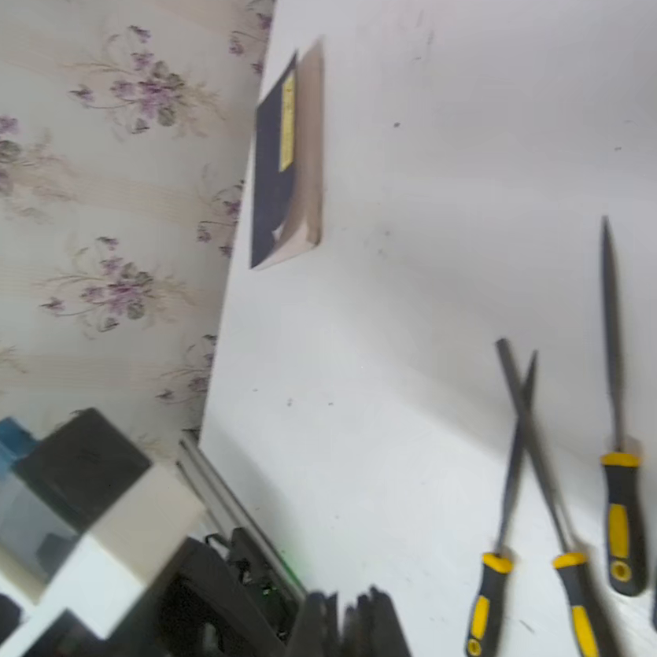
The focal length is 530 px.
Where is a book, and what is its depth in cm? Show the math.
Position in the image: (286, 142)
Endpoints: (285, 259), (293, 56)
Apparent span = √((293 − 285)² + (259 − 56)²) = 203 px
Physical span ≈ 19.2 cm
Depth = focal length × physical span ÷ apparent span = 530 × 19.2 ÷ 203 = 50.1 cm
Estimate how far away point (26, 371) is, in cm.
63.5
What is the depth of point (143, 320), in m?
0.694
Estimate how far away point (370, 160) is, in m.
0.452
